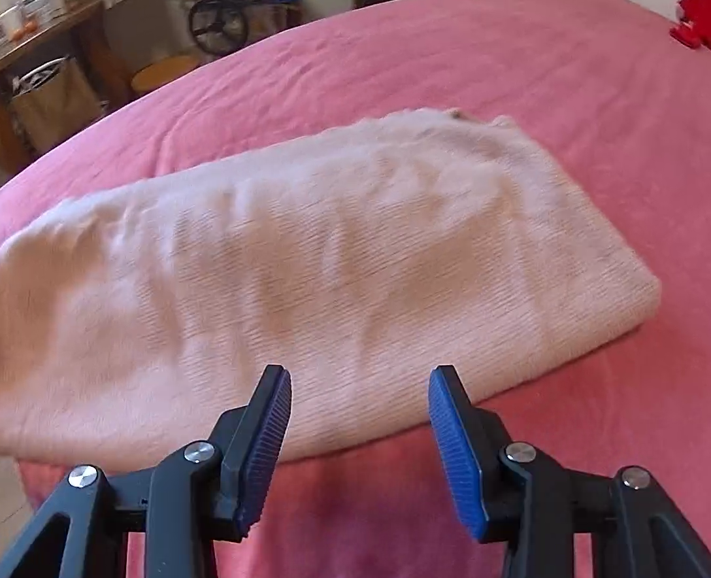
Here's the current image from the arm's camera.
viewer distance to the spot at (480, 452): 79 millimeters
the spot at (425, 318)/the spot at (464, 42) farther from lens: The spot at (464, 42)
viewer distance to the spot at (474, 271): 252 millimeters
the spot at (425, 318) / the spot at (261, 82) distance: 420 millimeters
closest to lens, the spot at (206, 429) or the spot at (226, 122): The spot at (206, 429)
